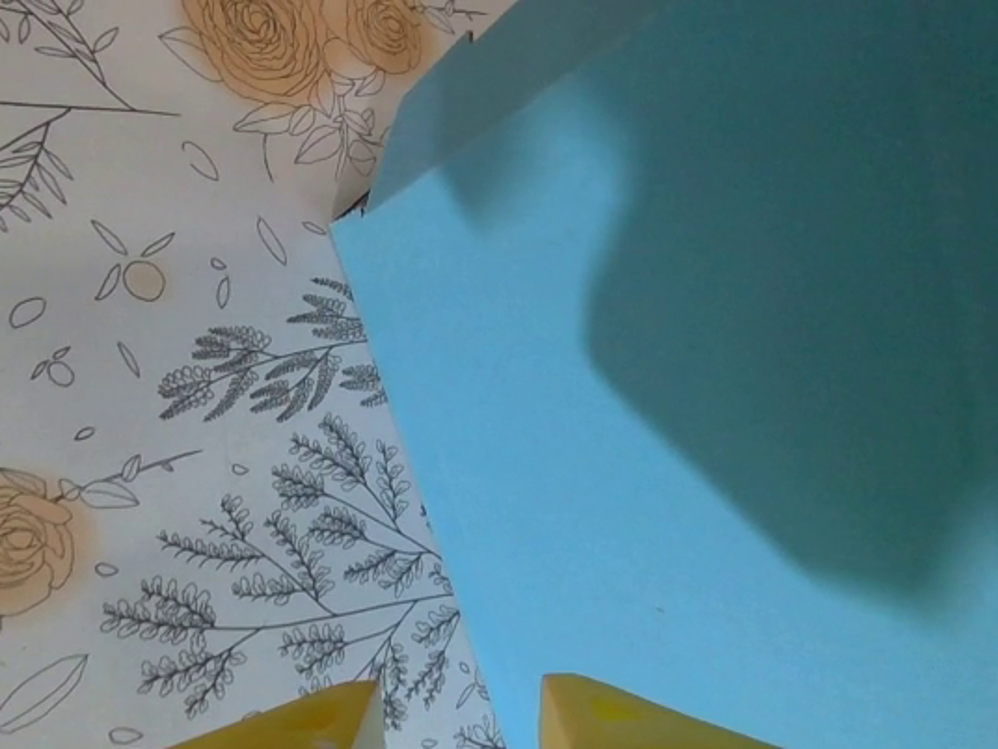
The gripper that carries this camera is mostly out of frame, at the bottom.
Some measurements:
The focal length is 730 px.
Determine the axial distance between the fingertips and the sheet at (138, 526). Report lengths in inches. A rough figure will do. 3
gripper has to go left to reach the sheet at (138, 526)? yes
